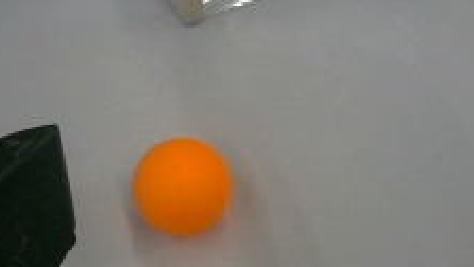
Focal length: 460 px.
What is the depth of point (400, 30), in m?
0.278
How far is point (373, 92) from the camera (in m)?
0.252
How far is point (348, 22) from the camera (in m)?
0.281
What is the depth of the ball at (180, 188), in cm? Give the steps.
Actual size ≈ 3.9 cm
Endpoints: (180, 138), (180, 236)
Size in the image = 236 - 138 = 98 px
Distance = focal length × actual size / size in the image = 460 × 3.9 / 98 = 18.3 cm
